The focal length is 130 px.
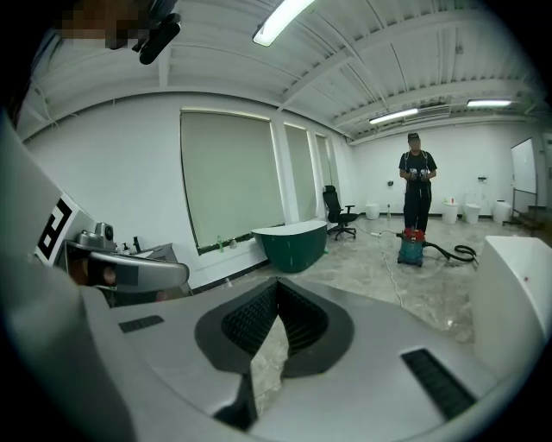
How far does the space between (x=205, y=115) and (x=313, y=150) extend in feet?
7.650

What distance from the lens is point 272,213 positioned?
2354 millimetres

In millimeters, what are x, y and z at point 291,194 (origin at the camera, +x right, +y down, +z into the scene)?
(230, -426, 2373)

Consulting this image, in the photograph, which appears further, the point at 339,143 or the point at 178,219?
the point at 339,143

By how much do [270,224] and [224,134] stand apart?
66.70 inches

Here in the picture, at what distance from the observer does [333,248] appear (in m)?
2.270

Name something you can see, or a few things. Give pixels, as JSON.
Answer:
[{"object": "standing person", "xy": [417, 186]}]

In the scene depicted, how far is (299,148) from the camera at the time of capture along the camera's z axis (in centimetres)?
264.0

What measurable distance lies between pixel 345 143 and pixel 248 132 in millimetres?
3344

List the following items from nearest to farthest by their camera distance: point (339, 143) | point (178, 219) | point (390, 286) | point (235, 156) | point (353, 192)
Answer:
point (390, 286), point (178, 219), point (235, 156), point (339, 143), point (353, 192)

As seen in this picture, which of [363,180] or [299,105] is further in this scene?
[363,180]

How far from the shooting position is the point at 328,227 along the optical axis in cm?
312.7

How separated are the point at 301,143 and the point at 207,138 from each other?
194.1 centimetres

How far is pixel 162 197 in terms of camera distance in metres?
1.217

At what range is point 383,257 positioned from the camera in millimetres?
1583

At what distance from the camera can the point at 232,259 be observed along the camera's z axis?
174.9 centimetres

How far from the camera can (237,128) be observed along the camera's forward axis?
1.859 meters

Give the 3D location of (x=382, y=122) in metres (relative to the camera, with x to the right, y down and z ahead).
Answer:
(2.976, -2.741, 2.635)
